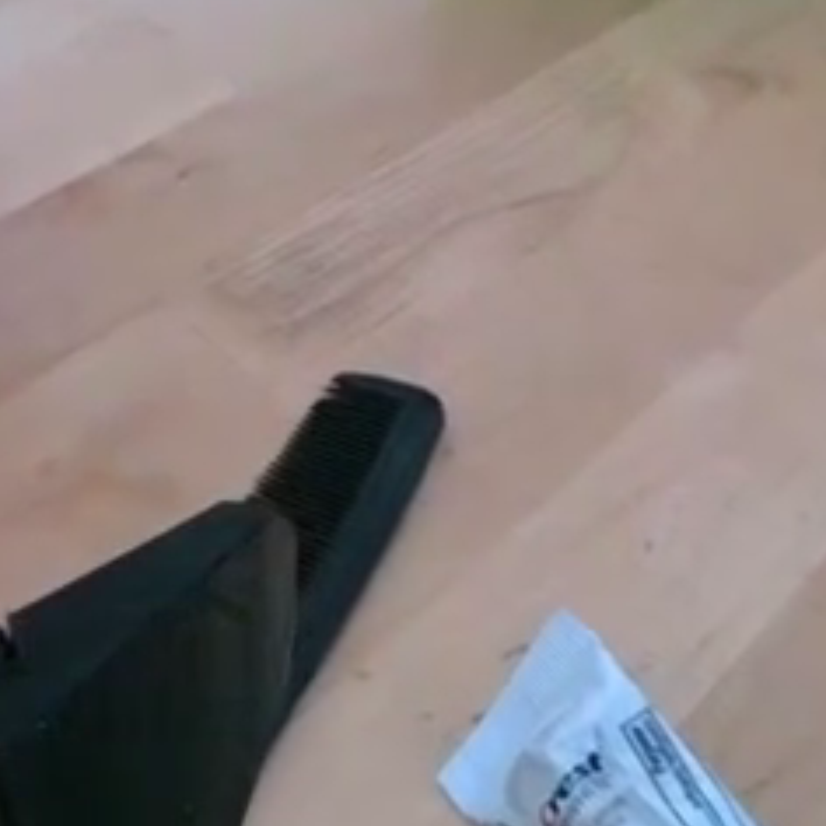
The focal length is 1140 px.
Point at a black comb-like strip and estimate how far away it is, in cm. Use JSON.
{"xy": [358, 467], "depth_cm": 21.8}
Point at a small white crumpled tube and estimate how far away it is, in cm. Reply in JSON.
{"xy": [628, 799], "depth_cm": 15.9}
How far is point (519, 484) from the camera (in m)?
0.22
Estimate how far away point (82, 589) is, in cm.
8.1
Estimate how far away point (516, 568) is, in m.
0.21
